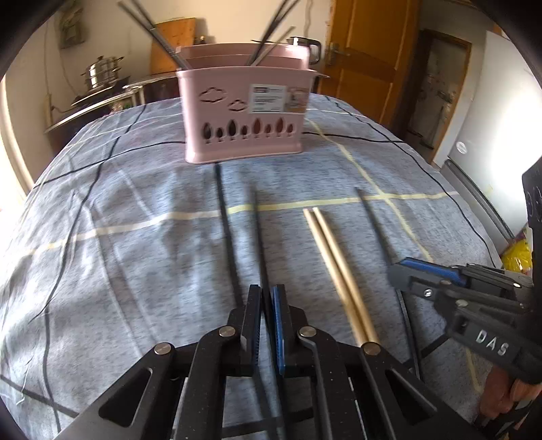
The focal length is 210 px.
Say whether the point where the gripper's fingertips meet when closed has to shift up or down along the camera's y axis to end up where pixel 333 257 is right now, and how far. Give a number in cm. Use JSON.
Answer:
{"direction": "up", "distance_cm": 1.9}

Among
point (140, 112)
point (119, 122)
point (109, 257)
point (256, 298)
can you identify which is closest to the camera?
point (256, 298)

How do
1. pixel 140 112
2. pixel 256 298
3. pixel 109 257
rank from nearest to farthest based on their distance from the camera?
pixel 256 298 → pixel 109 257 → pixel 140 112

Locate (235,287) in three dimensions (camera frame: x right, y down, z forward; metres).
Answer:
(-0.021, 0.033, 0.130)

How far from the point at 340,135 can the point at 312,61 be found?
3.552 ft

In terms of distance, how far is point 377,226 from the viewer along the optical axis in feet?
0.573

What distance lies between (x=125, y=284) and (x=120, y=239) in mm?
44

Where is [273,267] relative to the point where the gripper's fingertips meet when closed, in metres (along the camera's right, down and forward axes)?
(0.004, -0.014, 0.011)

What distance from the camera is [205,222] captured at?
162 mm

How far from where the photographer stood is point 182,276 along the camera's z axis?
13.0 cm

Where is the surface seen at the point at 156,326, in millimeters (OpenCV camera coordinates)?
(-69, 55, 106)

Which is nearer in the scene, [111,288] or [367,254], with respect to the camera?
[111,288]

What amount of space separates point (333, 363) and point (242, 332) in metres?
0.039

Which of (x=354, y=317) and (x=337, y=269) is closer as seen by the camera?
(x=354, y=317)

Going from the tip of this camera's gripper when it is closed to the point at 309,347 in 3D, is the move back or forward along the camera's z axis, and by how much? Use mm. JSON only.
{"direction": "back", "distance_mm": 58}

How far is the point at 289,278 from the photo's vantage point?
0.452 ft

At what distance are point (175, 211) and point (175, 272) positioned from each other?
0.191ft

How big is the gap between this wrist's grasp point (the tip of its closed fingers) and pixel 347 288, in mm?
56

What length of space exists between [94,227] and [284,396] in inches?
8.03

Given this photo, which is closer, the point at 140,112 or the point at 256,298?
the point at 256,298

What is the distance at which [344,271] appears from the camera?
14.2 centimetres

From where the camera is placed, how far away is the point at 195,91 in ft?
0.516

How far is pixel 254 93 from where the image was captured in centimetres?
17.8

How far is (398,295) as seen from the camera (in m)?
0.133

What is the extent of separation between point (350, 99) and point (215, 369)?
5.602 ft

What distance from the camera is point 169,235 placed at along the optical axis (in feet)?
0.486

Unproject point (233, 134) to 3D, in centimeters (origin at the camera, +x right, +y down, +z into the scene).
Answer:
(-3.9, -11.5, 21.1)
